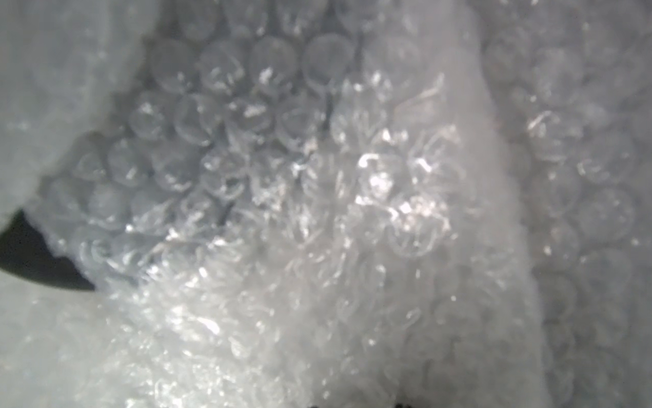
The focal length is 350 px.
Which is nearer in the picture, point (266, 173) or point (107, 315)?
point (266, 173)

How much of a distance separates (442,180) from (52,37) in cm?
8.7

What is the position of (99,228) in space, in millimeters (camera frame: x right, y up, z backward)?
(-54, -6, -93)

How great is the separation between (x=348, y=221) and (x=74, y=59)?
66 mm

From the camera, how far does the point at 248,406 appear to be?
98 millimetres

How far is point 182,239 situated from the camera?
3.55 inches

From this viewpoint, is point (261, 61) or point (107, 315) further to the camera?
point (107, 315)

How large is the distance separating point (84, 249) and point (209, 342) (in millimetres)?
37

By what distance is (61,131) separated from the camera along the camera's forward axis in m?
0.088

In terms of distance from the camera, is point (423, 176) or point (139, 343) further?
point (139, 343)

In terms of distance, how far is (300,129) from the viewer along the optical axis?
0.259 feet

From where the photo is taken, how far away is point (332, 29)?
0.073 m

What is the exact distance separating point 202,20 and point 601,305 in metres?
0.104

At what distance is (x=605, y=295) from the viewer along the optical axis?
0.224 feet

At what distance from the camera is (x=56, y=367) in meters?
0.113

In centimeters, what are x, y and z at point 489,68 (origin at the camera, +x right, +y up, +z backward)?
(3.4, 2.6, -6.9)

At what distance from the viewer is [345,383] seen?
88 millimetres

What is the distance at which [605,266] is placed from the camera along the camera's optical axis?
67mm

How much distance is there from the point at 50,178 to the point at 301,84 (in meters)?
0.063

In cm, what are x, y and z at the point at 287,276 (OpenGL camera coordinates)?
(-0.9, -1.7, -8.8)

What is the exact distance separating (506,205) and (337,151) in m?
0.039
